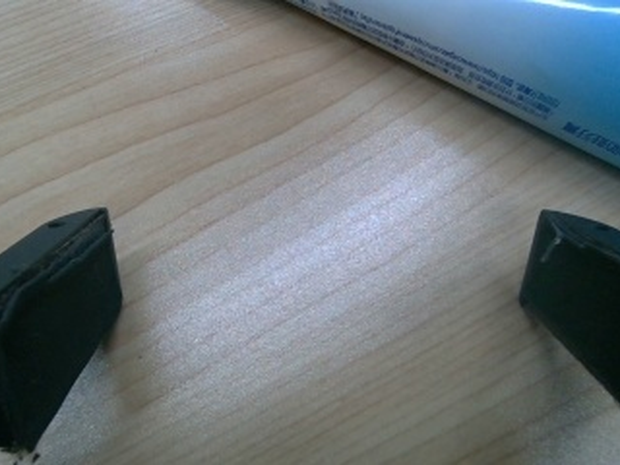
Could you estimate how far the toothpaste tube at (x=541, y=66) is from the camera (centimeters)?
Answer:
around 10.2 centimeters
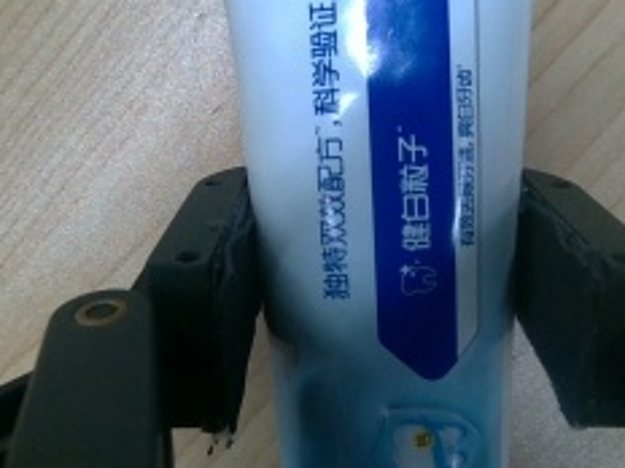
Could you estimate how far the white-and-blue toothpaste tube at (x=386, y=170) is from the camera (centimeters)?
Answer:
around 7.1 centimeters
